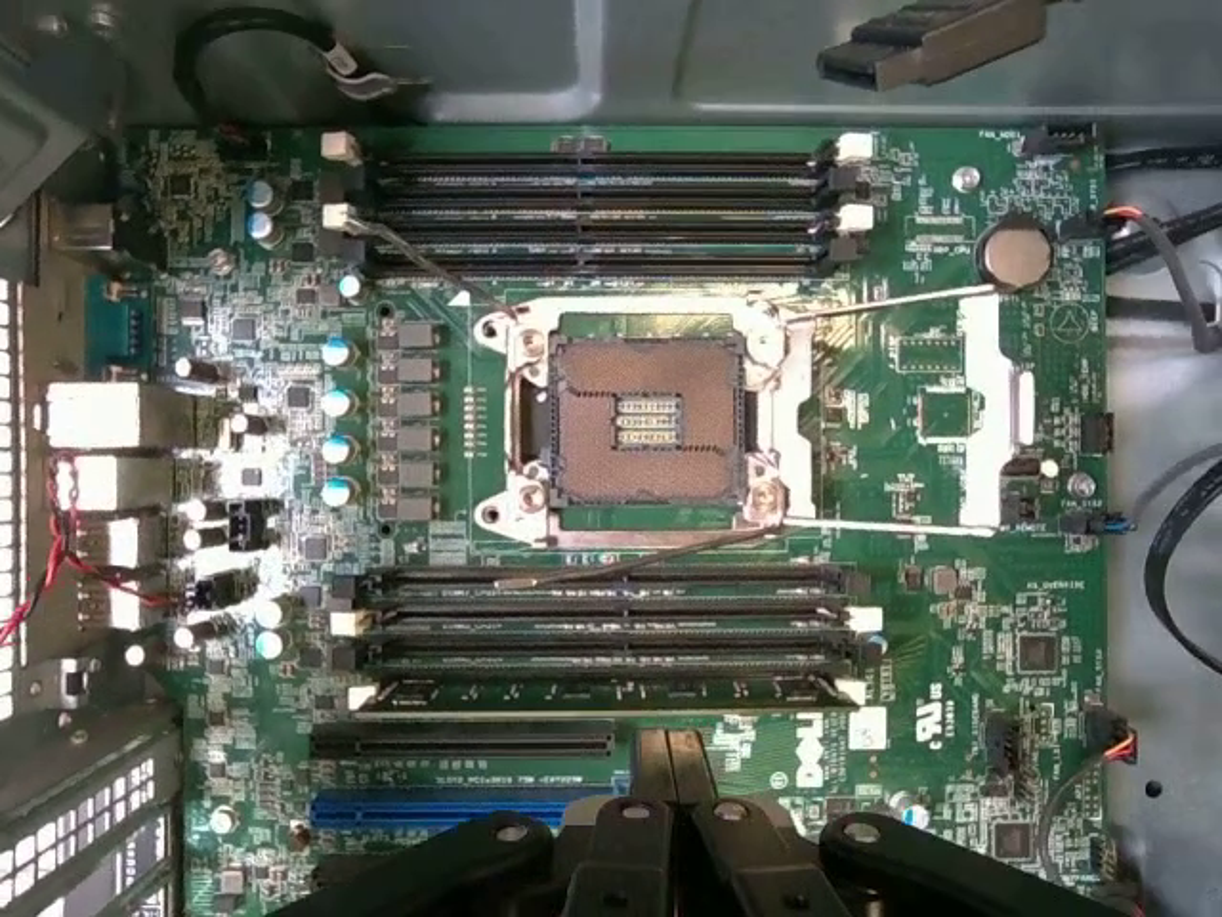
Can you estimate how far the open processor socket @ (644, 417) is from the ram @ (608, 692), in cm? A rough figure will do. Roughly 8 centimetres in a straight line.
